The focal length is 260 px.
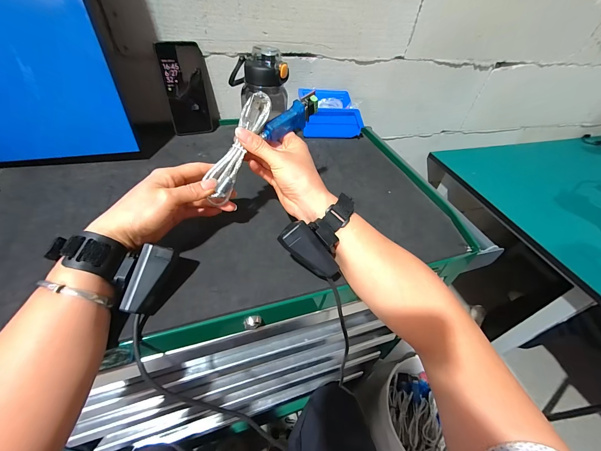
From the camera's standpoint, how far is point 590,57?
0.842 m

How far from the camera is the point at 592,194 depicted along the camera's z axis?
2.706 feet

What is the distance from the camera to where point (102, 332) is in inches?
9.59

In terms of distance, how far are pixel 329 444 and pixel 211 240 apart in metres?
0.477

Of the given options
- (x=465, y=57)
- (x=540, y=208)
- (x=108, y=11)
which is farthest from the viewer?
(x=540, y=208)

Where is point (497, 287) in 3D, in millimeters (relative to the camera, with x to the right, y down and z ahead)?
(987, 310, 1322)

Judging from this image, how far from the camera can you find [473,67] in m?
0.723

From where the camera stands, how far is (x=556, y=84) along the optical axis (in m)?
0.882

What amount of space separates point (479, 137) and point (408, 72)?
43.0 centimetres

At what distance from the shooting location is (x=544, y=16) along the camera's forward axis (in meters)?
0.690

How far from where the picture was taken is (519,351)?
1156 mm

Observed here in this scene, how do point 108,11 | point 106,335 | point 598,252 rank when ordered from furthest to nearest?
point 598,252, point 108,11, point 106,335

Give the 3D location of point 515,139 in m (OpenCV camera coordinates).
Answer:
(0.800, -0.320, 0.984)

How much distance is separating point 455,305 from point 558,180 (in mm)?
929

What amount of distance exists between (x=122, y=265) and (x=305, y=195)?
0.201 meters

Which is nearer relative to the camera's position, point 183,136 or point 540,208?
point 183,136

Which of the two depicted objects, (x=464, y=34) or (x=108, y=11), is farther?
(x=464, y=34)

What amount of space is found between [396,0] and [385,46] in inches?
3.21

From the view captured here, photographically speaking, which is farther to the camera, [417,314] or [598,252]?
[598,252]

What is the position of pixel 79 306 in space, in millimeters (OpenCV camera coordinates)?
(-190, 70, 228)

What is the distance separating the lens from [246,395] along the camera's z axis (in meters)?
0.559

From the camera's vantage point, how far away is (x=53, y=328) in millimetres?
212

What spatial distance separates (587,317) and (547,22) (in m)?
0.888
